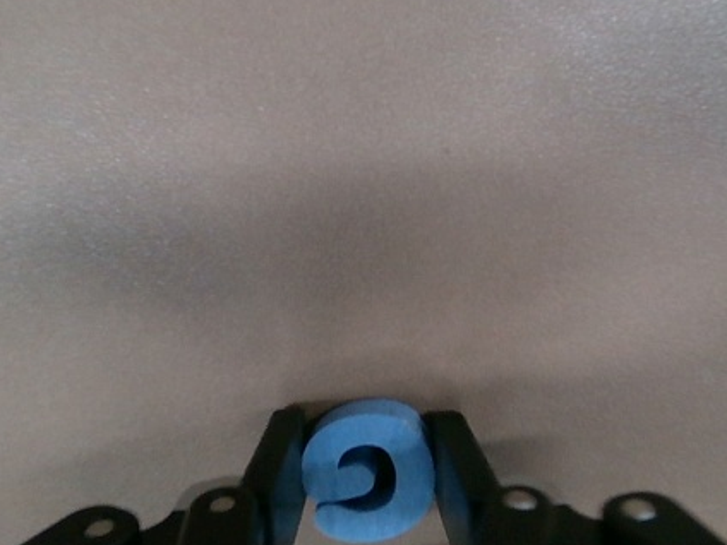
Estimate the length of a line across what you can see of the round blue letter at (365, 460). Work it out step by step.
Actual size ≈ 3.1 cm
Endpoints: (351, 403), (385, 540)
Size in the image = √((385 − 351)² + (540 − 403)²) = 141 px
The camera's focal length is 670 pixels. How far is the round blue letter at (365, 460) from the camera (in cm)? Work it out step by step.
Distance from the camera = focal length × actual size ÷ size in the image = 670 × 3.1 ÷ 141 = 14.7 cm
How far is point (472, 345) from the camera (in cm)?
15.2
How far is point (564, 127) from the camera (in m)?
0.145
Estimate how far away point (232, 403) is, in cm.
15.9
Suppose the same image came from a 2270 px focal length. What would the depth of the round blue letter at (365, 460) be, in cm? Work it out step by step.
Distance from the camera = focal length × actual size ÷ size in the image = 2270 × 3.1 ÷ 141 = 49.9 cm
